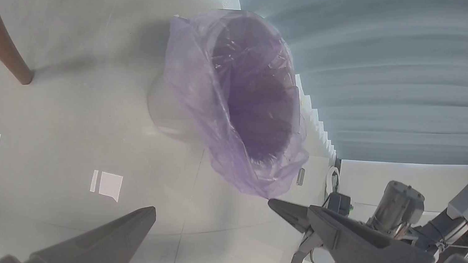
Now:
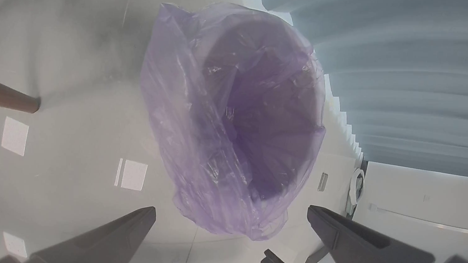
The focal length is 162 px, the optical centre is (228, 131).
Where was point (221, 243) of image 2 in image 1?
[209, 236]
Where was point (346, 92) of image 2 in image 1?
[318, 90]
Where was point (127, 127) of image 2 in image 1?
[117, 107]
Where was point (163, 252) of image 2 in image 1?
[151, 245]
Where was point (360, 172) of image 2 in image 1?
[334, 170]
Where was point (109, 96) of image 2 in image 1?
[102, 76]
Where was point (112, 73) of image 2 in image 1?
[106, 54]
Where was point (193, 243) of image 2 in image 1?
[181, 235]
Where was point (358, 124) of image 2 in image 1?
[330, 120]
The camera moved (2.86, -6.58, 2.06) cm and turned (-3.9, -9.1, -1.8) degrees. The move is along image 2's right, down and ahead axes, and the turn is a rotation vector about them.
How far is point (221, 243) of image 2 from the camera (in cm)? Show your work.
Same point in image 1: (209, 236)
Lens distortion: too large to triangulate
Depth ≈ 46.3 cm
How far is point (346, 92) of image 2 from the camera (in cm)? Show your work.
Same point in image 1: (318, 90)
Lens distortion: too large to triangulate
Depth ≈ 70.5 cm
